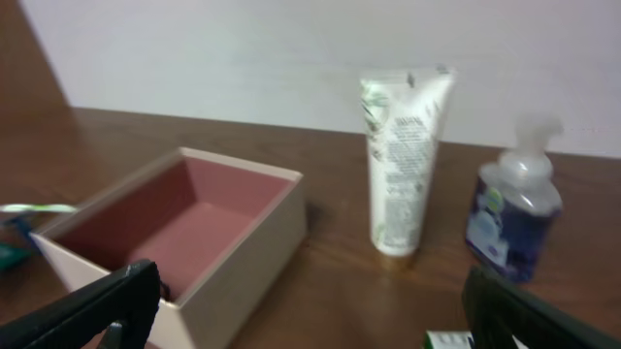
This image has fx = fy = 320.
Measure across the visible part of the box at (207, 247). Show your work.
Real span ≈ 20.8 cm
Edge pixels: (118, 185), (267, 289)
Span in the image = √((267 − 118)² + (289 − 185)²) = 182 px
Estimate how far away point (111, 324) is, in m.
0.07
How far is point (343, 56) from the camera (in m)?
0.57
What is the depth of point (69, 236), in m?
0.32
